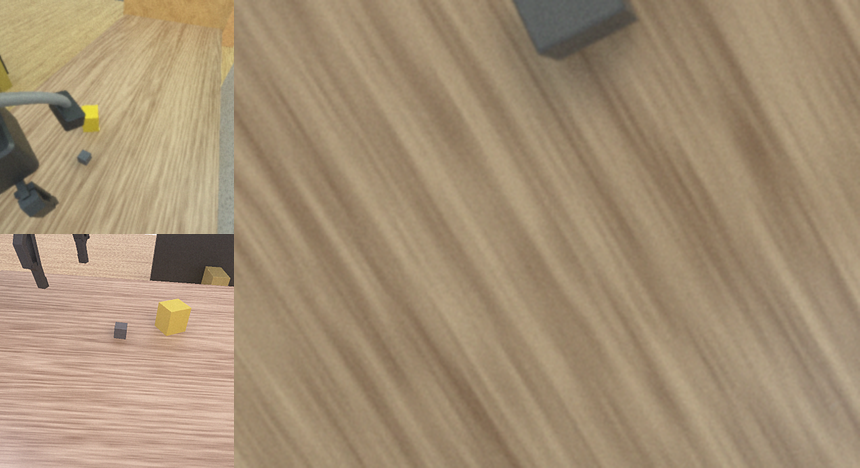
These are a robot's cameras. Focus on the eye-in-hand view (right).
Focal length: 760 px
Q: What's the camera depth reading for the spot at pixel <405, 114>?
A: The z-distance from the camera to the spot at pixel <405, 114> is 23.3 centimetres.
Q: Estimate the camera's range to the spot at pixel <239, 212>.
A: The distance between the lens and the spot at pixel <239, 212> is 25.2 centimetres.
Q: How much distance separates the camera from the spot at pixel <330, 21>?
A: The z-distance from the camera to the spot at pixel <330, 21> is 23.4 centimetres.
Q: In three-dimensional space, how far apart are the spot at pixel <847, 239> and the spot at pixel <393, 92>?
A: The distance of the spot at pixel <847, 239> from the spot at pixel <393, 92> is about 13.9 centimetres.
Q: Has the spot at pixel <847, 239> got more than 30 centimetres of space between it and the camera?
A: No.
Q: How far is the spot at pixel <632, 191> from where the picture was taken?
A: The distance from the camera to the spot at pixel <632, 191> comes out to 21.9 centimetres.
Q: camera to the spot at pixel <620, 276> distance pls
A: The photo places the spot at pixel <620, 276> at a depth of 22.4 centimetres.
